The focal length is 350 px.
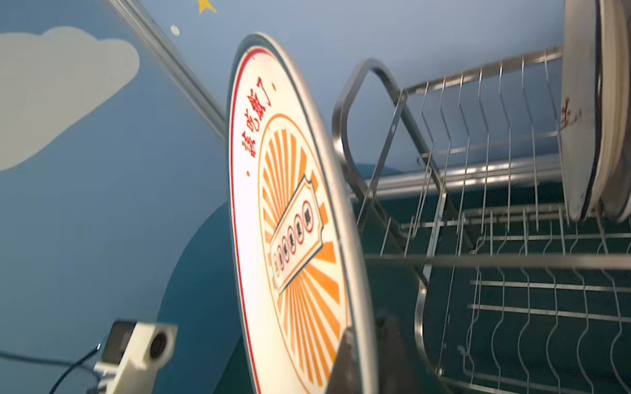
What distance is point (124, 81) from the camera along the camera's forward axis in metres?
0.69

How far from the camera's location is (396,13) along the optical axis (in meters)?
0.49

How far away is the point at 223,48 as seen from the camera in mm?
686

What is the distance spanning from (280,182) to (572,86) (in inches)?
10.44

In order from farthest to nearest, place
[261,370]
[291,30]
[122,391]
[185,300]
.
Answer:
[185,300] > [291,30] > [122,391] > [261,370]

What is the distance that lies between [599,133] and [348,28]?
44.0cm

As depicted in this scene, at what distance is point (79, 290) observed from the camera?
2.103 feet

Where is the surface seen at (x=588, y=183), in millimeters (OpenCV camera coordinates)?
(178, -8, 207)

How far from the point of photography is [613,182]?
198mm

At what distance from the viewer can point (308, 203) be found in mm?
153

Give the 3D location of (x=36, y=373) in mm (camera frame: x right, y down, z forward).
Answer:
(-407, 237, 605)

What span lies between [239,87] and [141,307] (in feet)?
2.08

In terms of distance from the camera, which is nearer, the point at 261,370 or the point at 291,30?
the point at 261,370

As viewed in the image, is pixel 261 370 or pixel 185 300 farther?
pixel 185 300

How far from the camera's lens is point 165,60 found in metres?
0.74

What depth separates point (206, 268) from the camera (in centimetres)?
81.5

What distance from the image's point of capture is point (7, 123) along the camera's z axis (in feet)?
1.87

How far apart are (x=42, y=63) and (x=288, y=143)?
0.64 metres

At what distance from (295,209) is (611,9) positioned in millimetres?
216

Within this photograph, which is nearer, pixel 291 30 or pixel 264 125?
pixel 264 125

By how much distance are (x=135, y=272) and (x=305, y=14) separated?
1.760 feet

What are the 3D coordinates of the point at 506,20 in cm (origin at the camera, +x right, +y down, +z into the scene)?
(27.0, -23.3, 43.9)

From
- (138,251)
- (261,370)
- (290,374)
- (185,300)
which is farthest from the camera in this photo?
(185,300)
